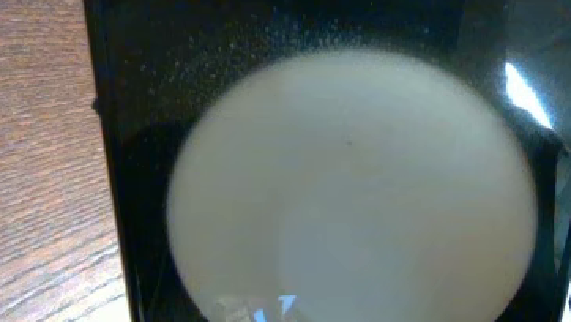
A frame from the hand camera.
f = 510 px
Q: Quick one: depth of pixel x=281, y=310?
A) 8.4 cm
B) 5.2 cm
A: A
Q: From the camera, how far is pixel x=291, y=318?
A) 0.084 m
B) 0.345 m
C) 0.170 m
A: A
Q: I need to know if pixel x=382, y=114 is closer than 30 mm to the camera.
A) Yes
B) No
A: B
